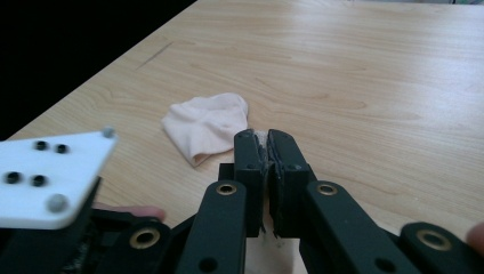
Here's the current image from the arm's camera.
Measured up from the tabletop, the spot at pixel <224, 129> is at 1.9 cm.
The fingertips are 11.2 cm off the tabletop.
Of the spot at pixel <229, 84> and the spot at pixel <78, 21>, the spot at pixel <229, 84> is lower.
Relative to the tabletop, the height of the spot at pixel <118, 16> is 1.7 cm.
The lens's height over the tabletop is 20.2 cm.
